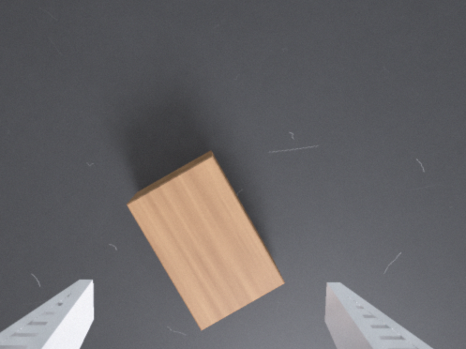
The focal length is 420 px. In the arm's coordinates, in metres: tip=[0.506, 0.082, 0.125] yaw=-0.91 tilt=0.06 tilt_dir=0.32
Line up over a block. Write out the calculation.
Block: at (205, 240)
Where the gripper would land: (208, 244)
Offset right in the image ≈ -0.001 m
Offset up in the image ≈ 0.002 m
Image right, in the arm's axes = (cos(yaw), sin(yaw)) = (cos(-0.91), sin(-0.91)) = (0.614, -0.790)
Image up, in the arm's axes = (-sin(yaw), cos(yaw)) = (0.790, 0.614)
Move = offset right × image right + offset up × image up = -0.001 × (0.614, -0.790) + 0.002 × (0.790, 0.614) = (0.001, 0.002) m
New position = tip + move = (0.506, 0.082) + (0.001, 0.002) = (0.507, 0.084) m
Distance to move = √(0.001² + 0.002²) = 0.002 m
Lined up before the move (within 0.02 m)? 0.002 < 0.02, so yes
